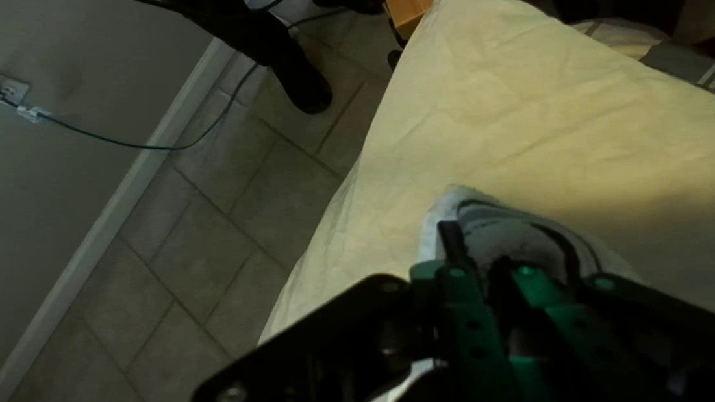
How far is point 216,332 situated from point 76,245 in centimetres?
59.6

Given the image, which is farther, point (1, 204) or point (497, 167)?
point (1, 204)

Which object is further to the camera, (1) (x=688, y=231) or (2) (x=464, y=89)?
(2) (x=464, y=89)

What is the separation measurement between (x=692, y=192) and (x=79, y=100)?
4.846 ft

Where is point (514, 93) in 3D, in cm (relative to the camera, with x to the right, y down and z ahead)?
(9.1, -6.3, 27.3)

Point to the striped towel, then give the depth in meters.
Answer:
[514, 241], 0.150 meters

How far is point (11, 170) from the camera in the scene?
132.9 cm

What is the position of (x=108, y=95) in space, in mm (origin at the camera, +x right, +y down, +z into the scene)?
(-706, -300, 1388)

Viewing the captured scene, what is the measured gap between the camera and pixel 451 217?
0.169 metres

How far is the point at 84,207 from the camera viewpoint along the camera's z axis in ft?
5.066

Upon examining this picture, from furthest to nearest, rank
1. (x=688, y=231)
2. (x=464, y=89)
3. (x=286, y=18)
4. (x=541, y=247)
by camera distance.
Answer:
(x=286, y=18) → (x=464, y=89) → (x=688, y=231) → (x=541, y=247)

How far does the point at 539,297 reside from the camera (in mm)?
114

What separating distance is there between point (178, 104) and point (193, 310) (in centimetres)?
64.2

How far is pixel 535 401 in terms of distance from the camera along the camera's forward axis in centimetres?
8.4

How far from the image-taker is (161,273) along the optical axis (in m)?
1.541

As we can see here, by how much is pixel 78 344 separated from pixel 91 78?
2.934 ft

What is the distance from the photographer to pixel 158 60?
4.678 feet

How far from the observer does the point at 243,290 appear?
1391 mm
